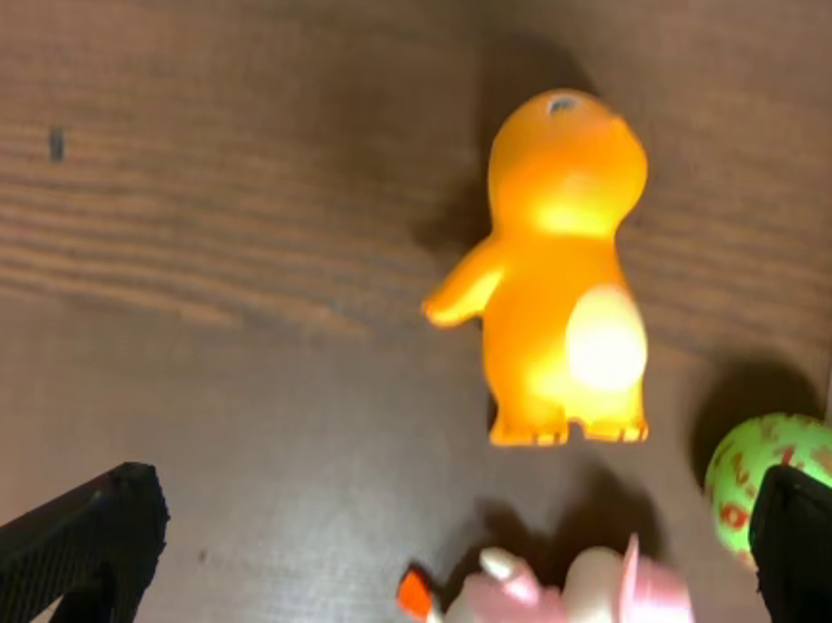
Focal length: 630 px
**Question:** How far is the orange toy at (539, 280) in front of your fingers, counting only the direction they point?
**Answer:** 0.138 m

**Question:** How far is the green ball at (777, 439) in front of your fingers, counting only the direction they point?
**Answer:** 0.124 m

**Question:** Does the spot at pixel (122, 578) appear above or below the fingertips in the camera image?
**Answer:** Below

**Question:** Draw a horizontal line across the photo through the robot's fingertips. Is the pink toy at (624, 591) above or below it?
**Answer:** Below

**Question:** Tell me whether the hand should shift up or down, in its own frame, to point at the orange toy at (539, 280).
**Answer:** Down

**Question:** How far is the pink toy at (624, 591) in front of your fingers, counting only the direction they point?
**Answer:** 0.091 m

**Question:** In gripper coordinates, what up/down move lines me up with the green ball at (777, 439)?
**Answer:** Down by 0.095 m

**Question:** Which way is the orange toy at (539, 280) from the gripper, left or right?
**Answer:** Right

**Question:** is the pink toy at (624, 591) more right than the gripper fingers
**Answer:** Yes

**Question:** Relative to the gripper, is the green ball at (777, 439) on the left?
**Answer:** No

